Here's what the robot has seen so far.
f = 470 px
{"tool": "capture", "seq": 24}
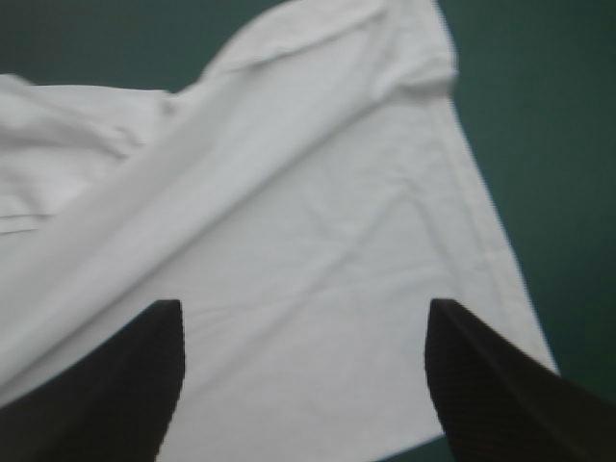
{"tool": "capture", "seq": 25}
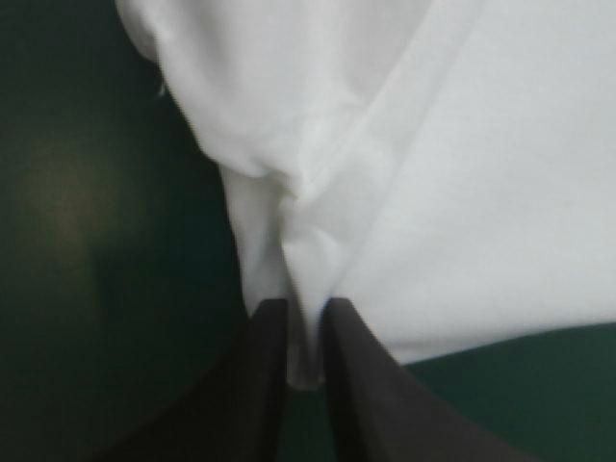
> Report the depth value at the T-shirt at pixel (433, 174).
around 0.113 m
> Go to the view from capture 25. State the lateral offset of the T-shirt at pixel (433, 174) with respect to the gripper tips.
right 0.029 m
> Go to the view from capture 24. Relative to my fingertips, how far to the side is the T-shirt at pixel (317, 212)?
right 0.012 m
